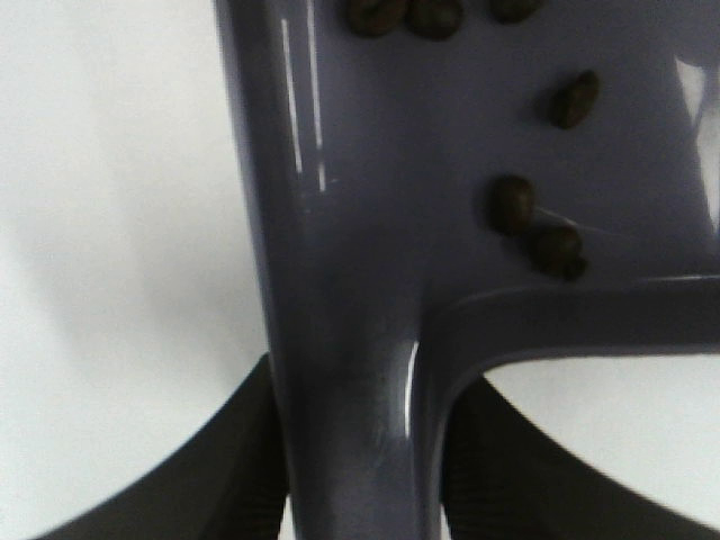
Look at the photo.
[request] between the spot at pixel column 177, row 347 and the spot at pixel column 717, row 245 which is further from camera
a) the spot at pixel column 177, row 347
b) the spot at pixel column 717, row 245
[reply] a)
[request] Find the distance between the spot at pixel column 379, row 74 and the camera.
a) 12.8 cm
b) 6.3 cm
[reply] a)
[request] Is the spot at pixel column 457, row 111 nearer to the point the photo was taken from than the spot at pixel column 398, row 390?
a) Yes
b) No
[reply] a)
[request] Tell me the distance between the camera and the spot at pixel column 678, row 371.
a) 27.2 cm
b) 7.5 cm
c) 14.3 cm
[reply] c)
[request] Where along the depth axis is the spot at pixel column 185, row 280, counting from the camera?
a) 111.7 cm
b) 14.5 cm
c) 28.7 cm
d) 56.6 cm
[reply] b)
